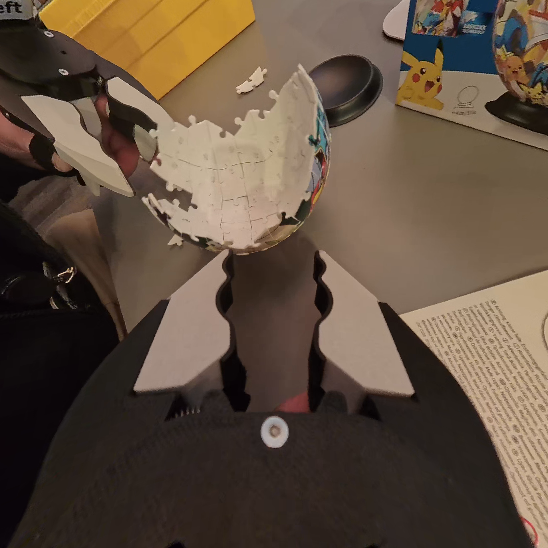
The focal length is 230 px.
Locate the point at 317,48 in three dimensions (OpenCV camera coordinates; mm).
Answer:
(52, -271, 276)

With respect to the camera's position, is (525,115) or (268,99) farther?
(268,99)

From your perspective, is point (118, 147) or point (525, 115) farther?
point (118, 147)

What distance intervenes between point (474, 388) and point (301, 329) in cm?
10.8

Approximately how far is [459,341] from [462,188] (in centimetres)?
11.3

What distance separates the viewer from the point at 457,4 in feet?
0.449

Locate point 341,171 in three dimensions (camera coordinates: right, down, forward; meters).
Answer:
(0.062, -0.094, 0.211)

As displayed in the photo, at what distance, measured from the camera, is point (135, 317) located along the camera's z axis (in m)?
0.236

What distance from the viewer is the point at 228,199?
0.178m

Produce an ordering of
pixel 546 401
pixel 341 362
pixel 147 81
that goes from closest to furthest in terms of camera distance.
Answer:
pixel 341 362, pixel 546 401, pixel 147 81

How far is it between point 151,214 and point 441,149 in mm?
302

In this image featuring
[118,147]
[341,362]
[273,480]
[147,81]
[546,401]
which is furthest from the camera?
[147,81]

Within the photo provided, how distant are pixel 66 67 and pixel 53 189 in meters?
2.381

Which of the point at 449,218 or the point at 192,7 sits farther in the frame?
the point at 192,7

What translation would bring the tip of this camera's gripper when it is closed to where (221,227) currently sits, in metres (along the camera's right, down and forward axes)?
(-0.037, -0.018, 0.009)

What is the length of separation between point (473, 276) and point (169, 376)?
7.30 inches

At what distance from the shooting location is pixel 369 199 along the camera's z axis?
19.4 cm

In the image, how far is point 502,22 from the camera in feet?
0.426

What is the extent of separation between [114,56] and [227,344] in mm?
423

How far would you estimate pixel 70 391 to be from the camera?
0.691 ft

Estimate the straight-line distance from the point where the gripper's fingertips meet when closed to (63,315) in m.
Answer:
0.215

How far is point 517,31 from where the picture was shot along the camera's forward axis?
0.129 m

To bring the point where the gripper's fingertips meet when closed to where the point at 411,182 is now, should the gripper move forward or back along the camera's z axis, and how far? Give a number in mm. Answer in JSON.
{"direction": "forward", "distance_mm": 34}

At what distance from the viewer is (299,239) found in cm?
20.3

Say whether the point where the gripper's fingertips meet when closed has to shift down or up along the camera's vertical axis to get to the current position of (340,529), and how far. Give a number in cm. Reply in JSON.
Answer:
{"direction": "down", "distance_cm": 5.7}

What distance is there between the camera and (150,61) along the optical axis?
318mm

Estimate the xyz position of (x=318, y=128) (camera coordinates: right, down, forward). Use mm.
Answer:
(24, -79, 124)
